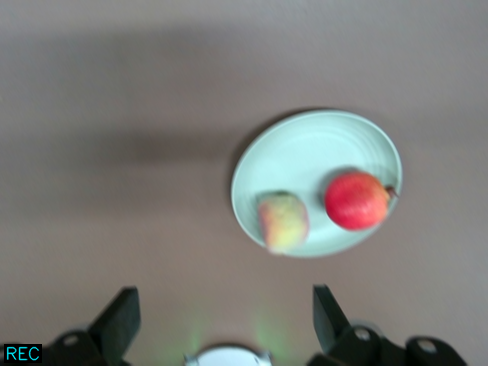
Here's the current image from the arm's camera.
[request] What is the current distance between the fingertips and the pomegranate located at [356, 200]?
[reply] approx 9.1 inches
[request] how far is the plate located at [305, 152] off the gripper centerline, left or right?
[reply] I'd say 3.5 inches right.
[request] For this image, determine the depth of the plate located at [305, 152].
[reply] The plate located at [305, 152] sits about 15.1 inches away.
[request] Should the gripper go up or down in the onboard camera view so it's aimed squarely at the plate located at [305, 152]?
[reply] Up in the wrist-cam view.
